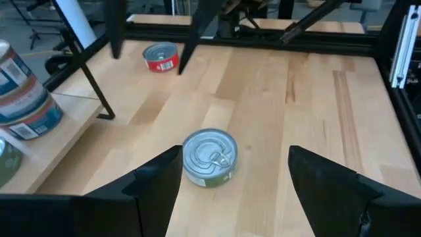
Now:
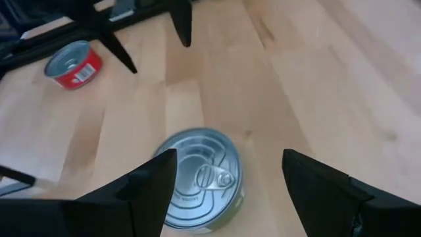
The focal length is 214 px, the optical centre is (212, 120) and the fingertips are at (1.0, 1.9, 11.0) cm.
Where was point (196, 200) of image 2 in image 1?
[205, 165]
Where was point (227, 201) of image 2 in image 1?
[221, 173]
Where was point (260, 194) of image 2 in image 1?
[239, 181]
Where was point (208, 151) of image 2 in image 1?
[222, 145]
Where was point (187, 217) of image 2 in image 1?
[197, 171]
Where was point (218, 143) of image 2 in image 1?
[230, 143]
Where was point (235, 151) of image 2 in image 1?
[236, 152]
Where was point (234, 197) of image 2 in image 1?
[224, 172]
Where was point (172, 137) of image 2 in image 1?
[205, 129]
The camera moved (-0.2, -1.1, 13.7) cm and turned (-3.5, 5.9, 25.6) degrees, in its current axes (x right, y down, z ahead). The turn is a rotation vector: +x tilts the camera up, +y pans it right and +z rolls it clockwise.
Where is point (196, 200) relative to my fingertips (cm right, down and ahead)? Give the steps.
In image 1: (205, 165)
Lens distortion: small
With the camera's turn undone = (205, 165) rotated by (3.5, -5.9, -25.6) degrees = (201, 156)
Shift in y = 156 - 200 = -44 px
Pixels from centre = 156 - 120 = 36 px
Depth = (focal length * move down - pixels from centre * move ahead) / shift = (214 * (-1.1) - 36 * 13.7) / (-44) = (-235.4 - 493.2) / (-44) = -728.6 / (-44) = 16.6 cm
Right of the camera = (x - centre x) * depth / focal length = (196 - 212) * 16.6 / 214 = -1.2 cm
Down from the camera = (y - centre y) * depth / focal length = (200 - 120) * 16.6 / 214 = 6.2 cm
From the fingertips = (right, down, depth) - fingertips = (-1.2, 6.2, 16.6) - (1.0, 1.9, 11.0) = (-2.2, 4.3, 5.6) cm
Would closing now pinch that exact spot? no
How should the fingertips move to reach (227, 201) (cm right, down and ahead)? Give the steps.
In image 1: (221, 173)
Lens distortion: small
With the camera's turn undone = (221, 173) rotated by (3.5, -5.9, -25.6) degrees = (219, 155)
Shift in y = 155 - 201 = -46 px
Pixels from centre = 155 - 120 = 35 px
Depth = (focal length * move down - pixels from centre * move ahead) / shift = (214 * (-1.1) - 35 * 13.7) / (-46) = (-235.4 - 479.5) / (-46) = -714.9 / (-46) = 15.5 cm
Right of the camera = (x - centre x) * depth / focal length = (227 - 212) * 15.5 / 214 = 1.1 cm
Down from the camera = (y - centre y) * depth / focal length = (201 - 120) * 15.5 / 214 = 5.9 cm
From the fingertips = (right, down, depth) - fingertips = (1.1, 5.9, 15.5) - (1.0, 1.9, 11.0) = (0.1, 4.0, 4.5) cm
Would closing now pinch that exact spot? no
